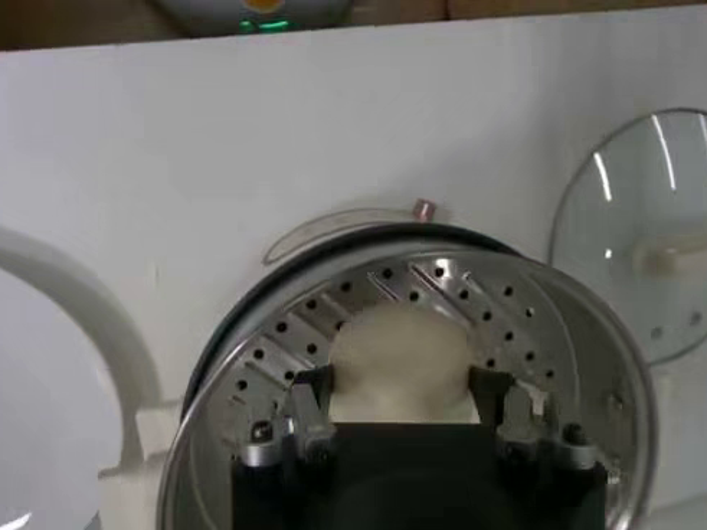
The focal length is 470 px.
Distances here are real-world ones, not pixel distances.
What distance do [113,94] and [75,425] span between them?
0.933 feet

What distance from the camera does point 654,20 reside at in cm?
44.8

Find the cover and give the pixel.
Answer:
(664, 231)

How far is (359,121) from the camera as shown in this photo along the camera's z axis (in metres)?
0.422

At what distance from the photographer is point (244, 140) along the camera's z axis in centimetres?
40.8

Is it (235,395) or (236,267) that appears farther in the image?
(236,267)

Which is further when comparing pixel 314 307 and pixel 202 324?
pixel 202 324

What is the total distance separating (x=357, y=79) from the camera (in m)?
0.414

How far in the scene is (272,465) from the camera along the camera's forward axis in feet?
0.472

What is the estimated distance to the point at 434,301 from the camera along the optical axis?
0.314 meters

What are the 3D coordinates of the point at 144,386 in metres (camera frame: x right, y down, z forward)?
(-0.190, 0.111, 0.438)

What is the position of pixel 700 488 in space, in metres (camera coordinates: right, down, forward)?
(0.470, 0.303, 0.605)

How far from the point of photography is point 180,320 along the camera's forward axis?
1.414 ft

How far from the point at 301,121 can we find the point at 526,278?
0.759 ft

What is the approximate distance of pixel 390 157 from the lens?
43.3 cm

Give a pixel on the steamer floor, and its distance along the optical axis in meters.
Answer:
[547,346], 0.338 meters

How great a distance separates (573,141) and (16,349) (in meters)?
0.540

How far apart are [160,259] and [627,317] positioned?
1.617 feet

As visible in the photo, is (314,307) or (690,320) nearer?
(314,307)
